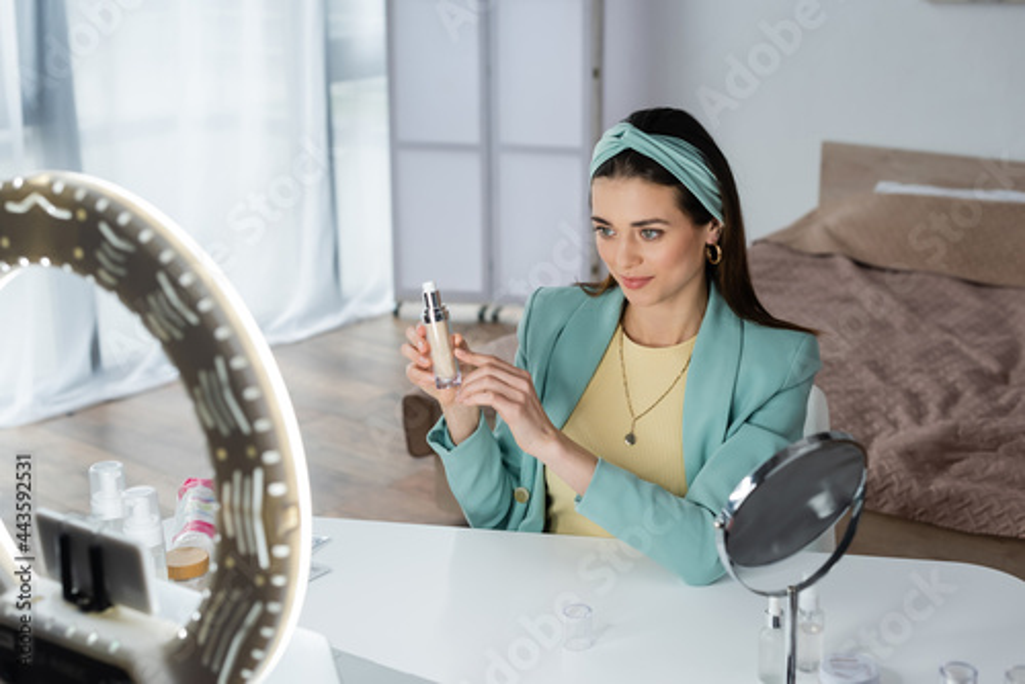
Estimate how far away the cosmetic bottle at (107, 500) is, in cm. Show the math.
Opposite edges: (106, 460), (109, 531)
True span: about 6.8 cm
Apparent span = sqrt((109 - 106)^2 + (531 - 460)^2) = 71 px
Focal length: about 1320 px
Depth = focal length * true span / apparent span = 1320 * 6.8 / 71 = 126.4 cm
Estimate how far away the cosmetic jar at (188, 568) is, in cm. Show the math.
Opposite edges: (166, 564), (209, 564)
True span: about 4.6 cm
Apparent span = 209 - 166 = 43 px
Depth = focal length * true span / apparent span = 1320 * 4.6 / 43 = 141.2 cm
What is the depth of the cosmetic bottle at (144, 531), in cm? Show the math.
Opposite edges: (146, 485), (157, 577)
True span: about 9.1 cm
Apparent span = sqrt((157 - 146)^2 + (577 - 485)^2) = 93 px
Depth = focal length * true span / apparent span = 1320 * 9.1 / 93 = 129.2 cm
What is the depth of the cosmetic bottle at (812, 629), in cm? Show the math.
Opposite edges: (812, 586), (809, 673)
True span: about 8.4 cm
Apparent span = sqrt((812 - 809)^2 + (673 - 586)^2) = 87 px
Depth = focal length * true span / apparent span = 1320 * 8.4 / 87 = 127.4 cm
